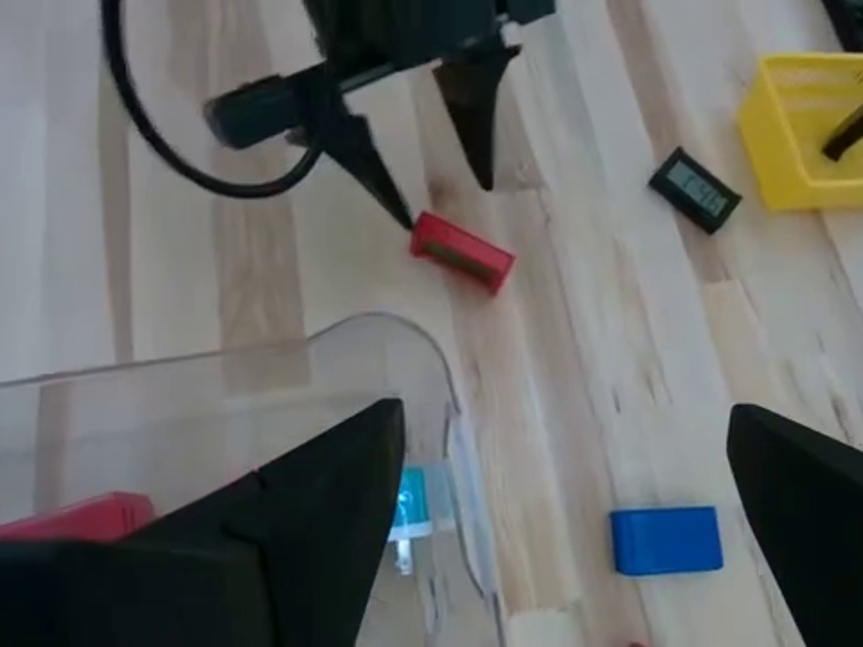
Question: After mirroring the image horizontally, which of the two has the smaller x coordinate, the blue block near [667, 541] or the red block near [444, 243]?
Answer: The blue block

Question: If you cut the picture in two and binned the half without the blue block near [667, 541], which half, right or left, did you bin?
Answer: Left

